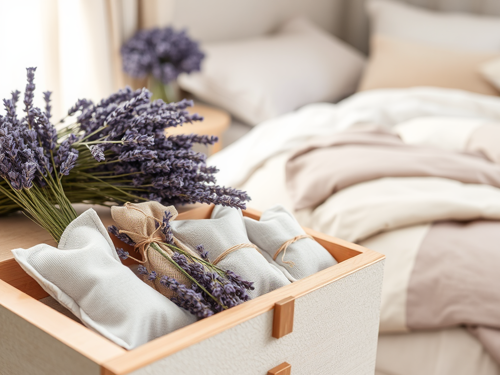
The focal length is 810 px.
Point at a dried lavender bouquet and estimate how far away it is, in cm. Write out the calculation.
Position in the image: (185, 265)
Edge pixels: (111, 226), (236, 305)
Apparent span = √((236 - 111)² + (305 - 226)²) = 148 px
Real span ≈ 12.9 cm
Depth = focal length × real span / apparent span = 810 × 12.9 / 148 = 70.6 cm
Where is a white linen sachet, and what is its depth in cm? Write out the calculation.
Position in the image: (100, 285)
Edge pixels: (39, 244), (166, 333)
Apparent span = √((166 - 39)² + (333 - 244)²) = 155 px
Real span ≈ 13.2 cm
Depth = focal length × real span / apparent span = 810 × 13.2 / 155 = 69.0 cm
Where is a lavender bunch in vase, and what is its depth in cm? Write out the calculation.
Position in the image: (161, 59)
Edge pixels: (121, 52), (199, 67)
Apparent span = √((199 - 121)² + (67 - 52)²) = 79 px
Real span ≈ 18.8 cm
Depth = focal length × real span / apparent span = 810 × 18.8 / 79 = 192.8 cm
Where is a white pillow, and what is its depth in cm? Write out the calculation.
Position in the image: (276, 72)
Edge pixels: (180, 85), (363, 60)
Apparent span = √((363 - 180)² + (85 - 60)²) = 185 px
Real span ≈ 49.9 cm
Depth = focal length × real span / apparent span = 810 × 49.9 / 185 = 218.5 cm
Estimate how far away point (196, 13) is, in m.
2.261
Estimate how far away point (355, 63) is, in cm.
250.3
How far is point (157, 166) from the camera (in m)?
0.816
